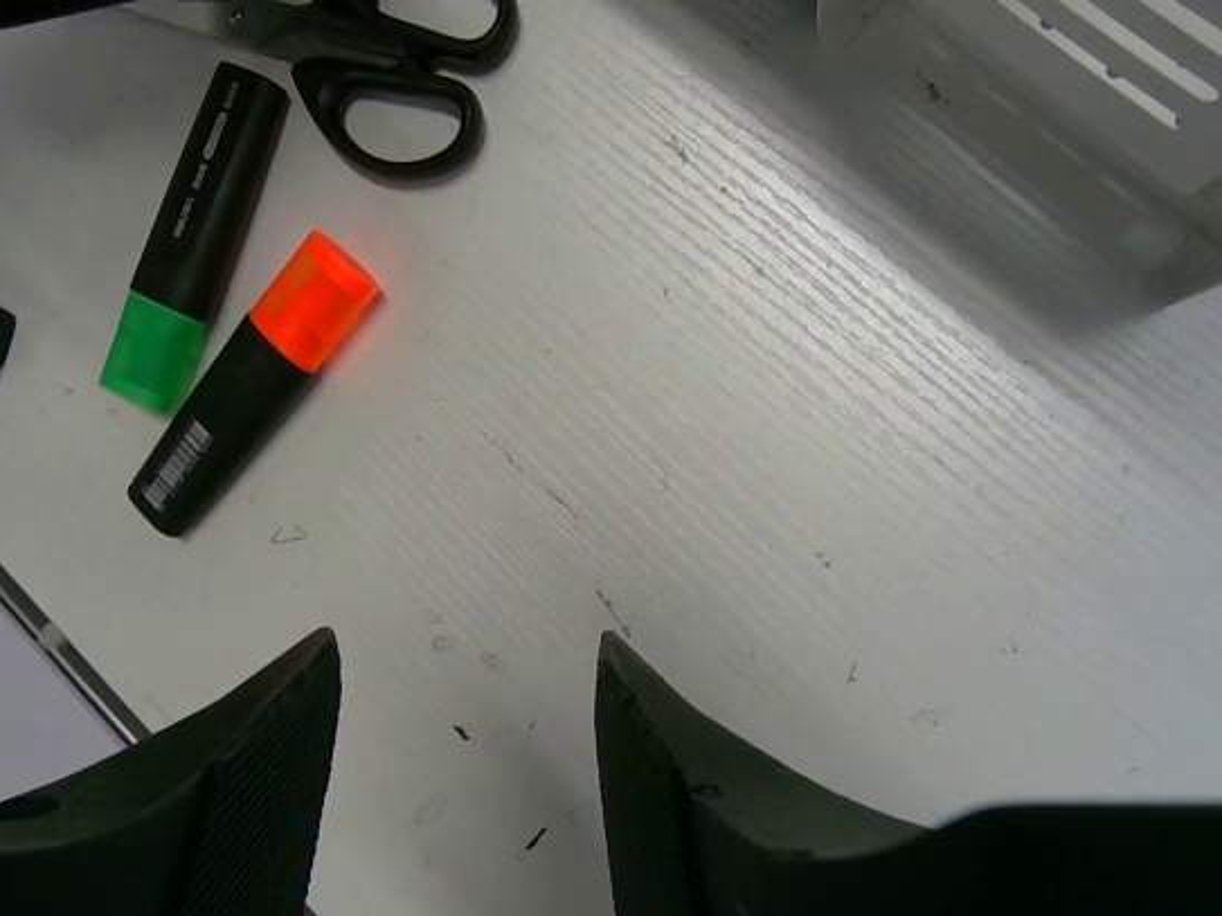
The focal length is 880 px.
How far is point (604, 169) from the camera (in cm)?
24.0
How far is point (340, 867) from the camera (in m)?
0.286
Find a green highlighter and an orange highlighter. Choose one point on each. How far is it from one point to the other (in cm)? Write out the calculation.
Green highlighter: at (199, 235), depth ~ 26.3 cm
Orange highlighter: at (318, 298), depth ~ 25.3 cm
Gap across the image ~ 4.4 cm
Depth gap = 26.3 - 25.3 = 1.0 cm
Distance = sqrt(gap across the image**2 + depth gap**2) = sqrt(4.4**2 + 1.0**2) = 4.5 cm
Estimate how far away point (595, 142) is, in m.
0.240
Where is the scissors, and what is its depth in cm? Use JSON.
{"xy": [349, 55], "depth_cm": 25.3}
